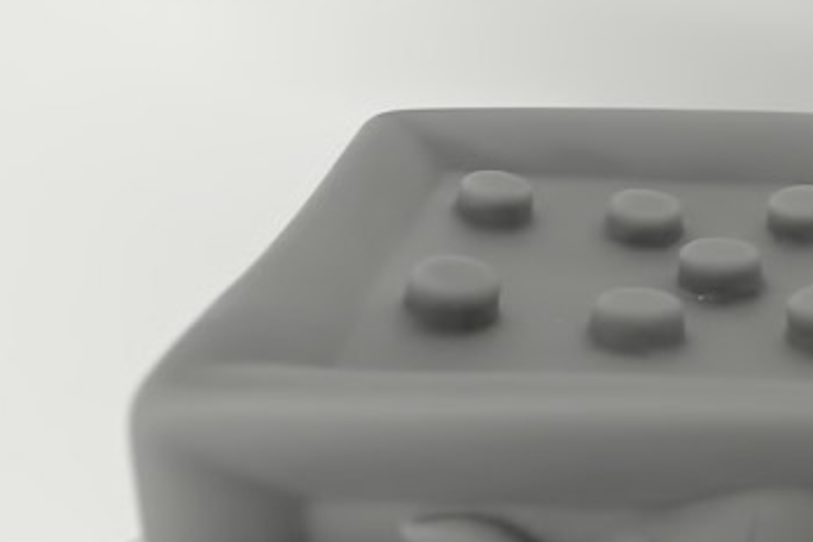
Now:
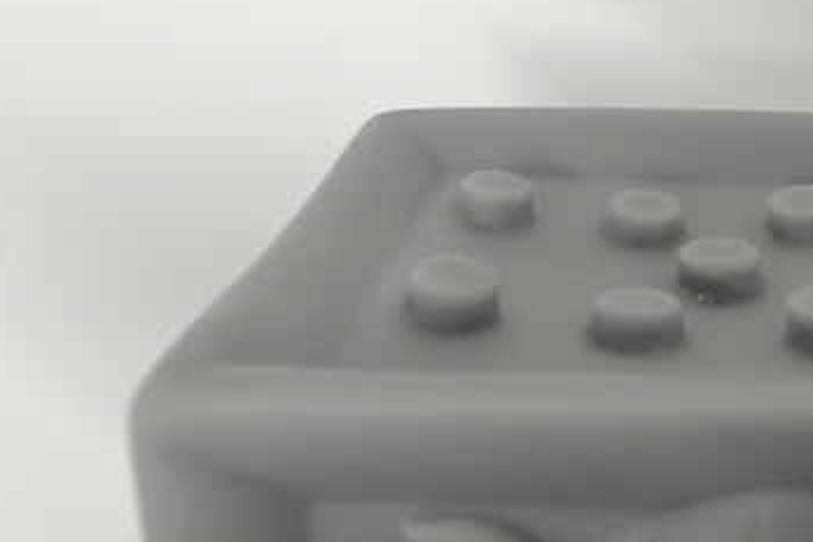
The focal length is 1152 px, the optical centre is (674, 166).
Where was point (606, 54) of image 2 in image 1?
out of view
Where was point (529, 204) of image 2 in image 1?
moved
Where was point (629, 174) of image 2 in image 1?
moved
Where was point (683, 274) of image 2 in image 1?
moved
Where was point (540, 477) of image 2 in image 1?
moved
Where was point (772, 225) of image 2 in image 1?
moved
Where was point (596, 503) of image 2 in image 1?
moved
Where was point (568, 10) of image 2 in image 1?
out of view
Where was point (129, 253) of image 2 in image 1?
out of view
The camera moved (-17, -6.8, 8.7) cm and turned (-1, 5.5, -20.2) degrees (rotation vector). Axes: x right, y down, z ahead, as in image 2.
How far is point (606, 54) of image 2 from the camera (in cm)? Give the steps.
Same point in image 1: out of view, so can't triangulate
Depth by eye ≈ 13.7 cm
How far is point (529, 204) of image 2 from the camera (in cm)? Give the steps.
Same point in image 1: it moved, so can't triangulate
Depth by eye ≈ 9.9 cm
